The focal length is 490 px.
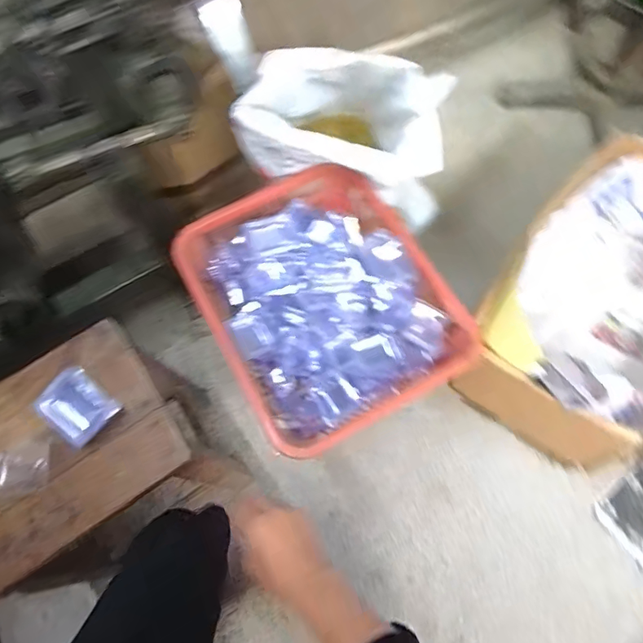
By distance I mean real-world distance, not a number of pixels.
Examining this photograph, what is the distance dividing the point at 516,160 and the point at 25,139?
126.1 centimetres

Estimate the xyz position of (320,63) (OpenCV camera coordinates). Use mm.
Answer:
(-1, -475, 887)

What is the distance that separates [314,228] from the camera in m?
0.907

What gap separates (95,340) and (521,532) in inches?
37.25

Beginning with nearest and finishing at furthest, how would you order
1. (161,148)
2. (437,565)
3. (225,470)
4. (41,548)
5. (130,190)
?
(41,548) → (225,470) → (437,565) → (161,148) → (130,190)

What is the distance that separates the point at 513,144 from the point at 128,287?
1160 millimetres

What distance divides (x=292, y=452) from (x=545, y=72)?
55.01 inches

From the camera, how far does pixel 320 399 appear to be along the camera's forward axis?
87.6cm

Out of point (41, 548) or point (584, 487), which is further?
point (584, 487)

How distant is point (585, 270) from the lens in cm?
103.9

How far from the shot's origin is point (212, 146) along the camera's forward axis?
4.097 feet

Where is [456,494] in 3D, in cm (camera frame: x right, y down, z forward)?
(30.0, 38.2, 106.8)

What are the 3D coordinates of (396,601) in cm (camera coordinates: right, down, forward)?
(15.7, 58.4, 101.4)

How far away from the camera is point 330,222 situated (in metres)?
0.904

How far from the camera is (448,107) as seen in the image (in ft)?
4.693

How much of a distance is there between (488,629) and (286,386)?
66.8 centimetres

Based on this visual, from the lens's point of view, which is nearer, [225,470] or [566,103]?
[225,470]

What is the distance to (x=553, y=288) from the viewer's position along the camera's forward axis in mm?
1040

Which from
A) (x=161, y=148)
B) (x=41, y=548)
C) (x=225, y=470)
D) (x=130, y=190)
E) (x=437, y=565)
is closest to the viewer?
(x=41, y=548)

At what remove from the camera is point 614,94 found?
142.2 centimetres

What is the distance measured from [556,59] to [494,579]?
57.54 inches

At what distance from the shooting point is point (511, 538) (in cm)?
105.5

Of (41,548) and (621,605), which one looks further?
(621,605)
